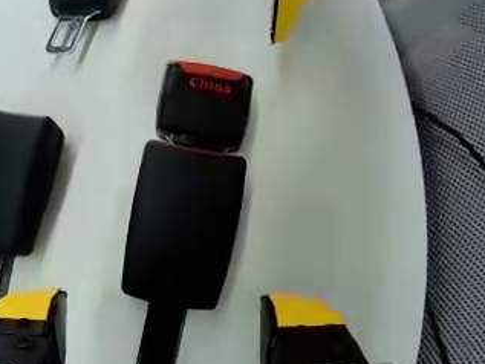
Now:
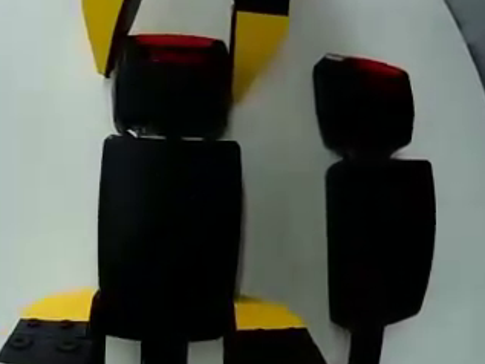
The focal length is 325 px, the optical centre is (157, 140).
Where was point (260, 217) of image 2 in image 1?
[87, 177]
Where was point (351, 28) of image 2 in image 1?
[239, 42]
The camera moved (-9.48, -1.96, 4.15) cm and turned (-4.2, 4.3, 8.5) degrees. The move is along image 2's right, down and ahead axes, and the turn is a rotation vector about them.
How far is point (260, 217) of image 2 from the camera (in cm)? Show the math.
Match in image 1: (87, 177)
Lens distortion: too large to triangulate
Depth by eye ≈ 13.4 cm
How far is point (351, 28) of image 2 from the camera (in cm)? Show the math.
Match in image 1: (239, 42)
Lens distortion: too large to triangulate
Depth by eye ≈ 17.3 cm
